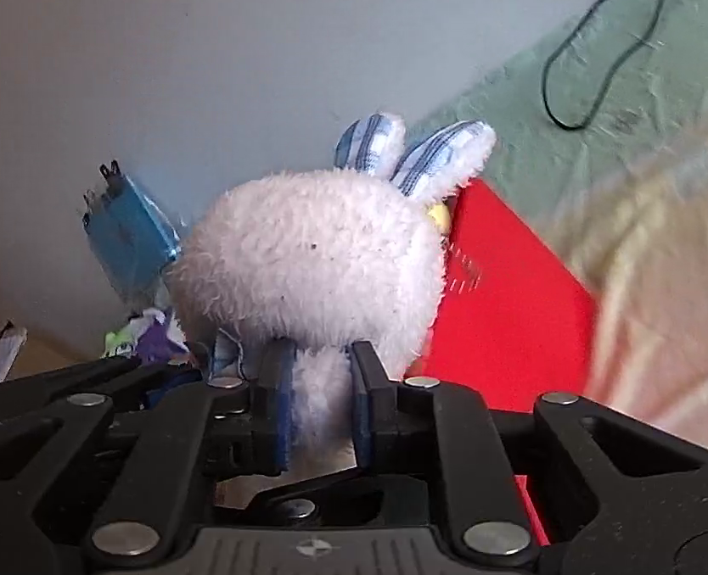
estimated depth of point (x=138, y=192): 1.107 m
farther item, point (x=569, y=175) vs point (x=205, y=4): Point (x=205, y=4)
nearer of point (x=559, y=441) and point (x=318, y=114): Point (x=559, y=441)
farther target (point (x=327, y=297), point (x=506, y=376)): Point (x=506, y=376)
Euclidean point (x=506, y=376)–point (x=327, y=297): 0.189 m
